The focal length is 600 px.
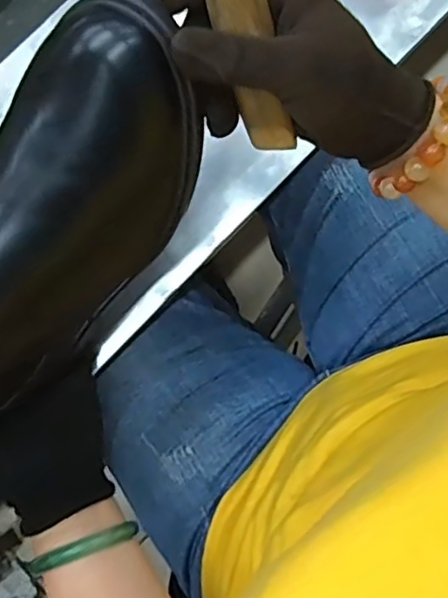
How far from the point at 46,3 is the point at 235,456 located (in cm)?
39.8

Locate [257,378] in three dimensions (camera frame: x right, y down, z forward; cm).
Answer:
(2.8, 6.2, 51.5)

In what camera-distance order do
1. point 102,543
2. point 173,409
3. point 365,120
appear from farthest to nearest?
1. point 173,409
2. point 102,543
3. point 365,120

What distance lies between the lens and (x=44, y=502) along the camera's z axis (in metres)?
0.41

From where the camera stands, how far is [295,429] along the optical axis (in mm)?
435

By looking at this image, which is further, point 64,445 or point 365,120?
point 64,445

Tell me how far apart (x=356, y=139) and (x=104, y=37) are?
12.7cm

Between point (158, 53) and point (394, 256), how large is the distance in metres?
0.29

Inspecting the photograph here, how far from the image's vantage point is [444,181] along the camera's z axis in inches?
11.58

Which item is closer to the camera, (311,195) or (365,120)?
(365,120)

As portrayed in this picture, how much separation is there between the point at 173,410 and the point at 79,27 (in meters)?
0.33

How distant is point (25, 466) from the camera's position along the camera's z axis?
413 mm

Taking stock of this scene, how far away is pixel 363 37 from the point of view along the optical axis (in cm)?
26.0

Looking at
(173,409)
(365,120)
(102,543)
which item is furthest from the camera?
(173,409)

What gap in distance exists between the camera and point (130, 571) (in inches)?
16.06

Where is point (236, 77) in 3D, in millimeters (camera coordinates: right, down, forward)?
(5, -92, 239)

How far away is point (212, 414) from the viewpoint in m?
0.49

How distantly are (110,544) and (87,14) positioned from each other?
32.0 centimetres

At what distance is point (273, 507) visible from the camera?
0.41m

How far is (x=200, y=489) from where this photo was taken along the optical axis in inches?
18.93

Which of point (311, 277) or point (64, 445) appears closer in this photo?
point (64, 445)

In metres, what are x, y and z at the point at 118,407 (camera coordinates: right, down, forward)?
(-0.085, 0.084, 0.514)

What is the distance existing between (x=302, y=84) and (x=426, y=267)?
261 mm
